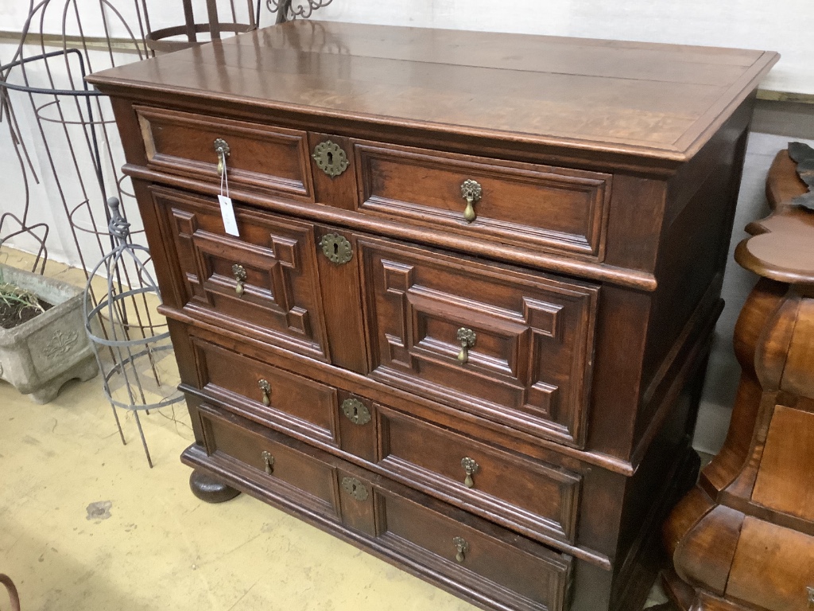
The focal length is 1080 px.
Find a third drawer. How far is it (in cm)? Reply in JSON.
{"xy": [397, 443], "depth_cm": 197.2}
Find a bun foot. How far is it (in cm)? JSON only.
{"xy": [210, 488], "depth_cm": 234.5}
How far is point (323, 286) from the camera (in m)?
1.85
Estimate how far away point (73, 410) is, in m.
2.71
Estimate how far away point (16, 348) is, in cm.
259.0
